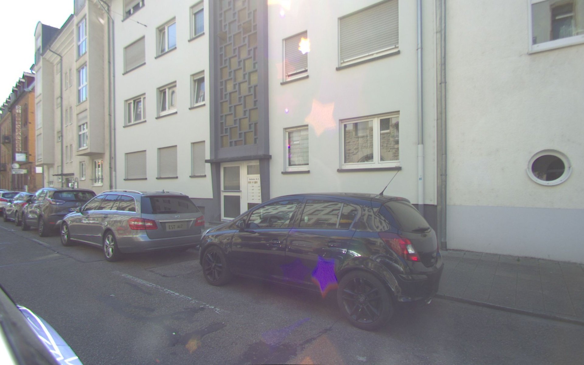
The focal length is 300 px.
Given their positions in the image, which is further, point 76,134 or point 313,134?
point 76,134

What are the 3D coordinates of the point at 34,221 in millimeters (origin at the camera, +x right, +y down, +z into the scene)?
(-8496, 1306, 10184)

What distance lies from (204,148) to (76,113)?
41.3 ft

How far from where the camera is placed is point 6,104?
143 ft

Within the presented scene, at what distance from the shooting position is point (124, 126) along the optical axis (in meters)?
16.5

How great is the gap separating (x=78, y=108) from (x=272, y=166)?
16031mm

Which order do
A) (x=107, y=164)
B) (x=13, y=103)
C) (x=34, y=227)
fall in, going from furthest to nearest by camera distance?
(x=13, y=103) → (x=107, y=164) → (x=34, y=227)

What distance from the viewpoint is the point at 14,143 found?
39.0 m

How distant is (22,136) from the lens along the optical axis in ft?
116

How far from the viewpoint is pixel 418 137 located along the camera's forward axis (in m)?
7.15

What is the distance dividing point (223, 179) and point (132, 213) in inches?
221

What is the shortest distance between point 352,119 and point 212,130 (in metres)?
5.61

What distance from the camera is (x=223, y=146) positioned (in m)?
11.7

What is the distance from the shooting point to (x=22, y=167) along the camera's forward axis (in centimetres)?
3585

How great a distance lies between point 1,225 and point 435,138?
1765cm

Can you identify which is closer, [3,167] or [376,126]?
[376,126]

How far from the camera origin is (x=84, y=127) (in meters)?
18.9

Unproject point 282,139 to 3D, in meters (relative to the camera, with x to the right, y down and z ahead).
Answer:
(-0.16, -1.29, 9.70)

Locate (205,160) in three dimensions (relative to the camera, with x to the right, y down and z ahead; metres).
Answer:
(-3.25, -0.80, 12.06)

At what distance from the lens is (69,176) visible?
22.1 meters

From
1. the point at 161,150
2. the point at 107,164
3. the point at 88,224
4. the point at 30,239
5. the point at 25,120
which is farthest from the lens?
the point at 25,120

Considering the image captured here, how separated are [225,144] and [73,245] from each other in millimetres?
5803

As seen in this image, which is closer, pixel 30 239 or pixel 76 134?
pixel 30 239
